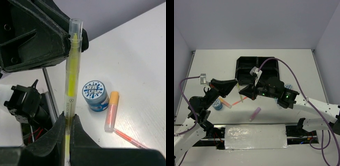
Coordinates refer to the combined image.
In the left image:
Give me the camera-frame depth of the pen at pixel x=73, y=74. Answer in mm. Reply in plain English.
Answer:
The pen at pixel x=73, y=74 sits 115 millimeters from the camera.
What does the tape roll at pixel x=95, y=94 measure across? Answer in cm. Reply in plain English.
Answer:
Edge to edge, the tape roll at pixel x=95, y=94 spans 6.0 centimeters.
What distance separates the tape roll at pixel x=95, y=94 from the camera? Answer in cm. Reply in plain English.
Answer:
In camera coordinates, the tape roll at pixel x=95, y=94 has a depth of 42.3 centimeters.
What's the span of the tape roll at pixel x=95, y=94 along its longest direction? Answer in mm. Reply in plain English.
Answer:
The overall length of the tape roll at pixel x=95, y=94 works out to 90 millimeters.
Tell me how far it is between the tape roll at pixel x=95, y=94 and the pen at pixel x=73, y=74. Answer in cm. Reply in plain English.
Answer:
In the real scene, the tape roll at pixel x=95, y=94 and the pen at pixel x=73, y=74 are separated by 31.3 centimeters, point to point.
